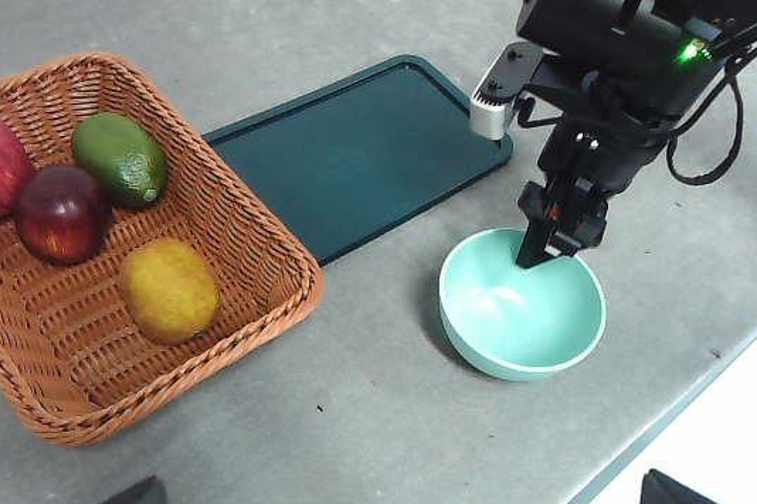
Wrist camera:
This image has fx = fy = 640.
The golden oval fruit measures 0.058 metres across.
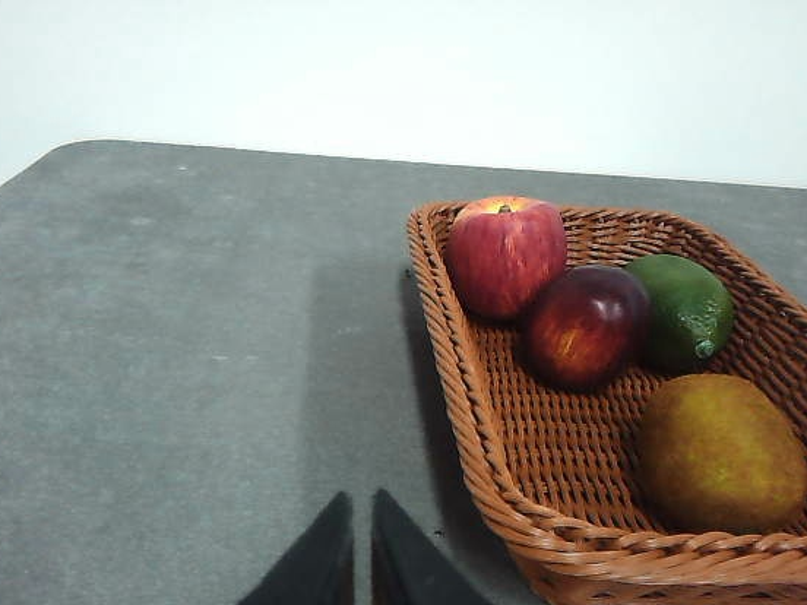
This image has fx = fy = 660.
The dark red fruit located at (584,325) measures 0.068 metres across.
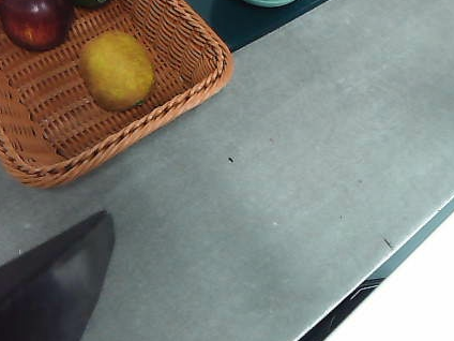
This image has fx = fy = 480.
The orange fruit measures 0.058 metres across.
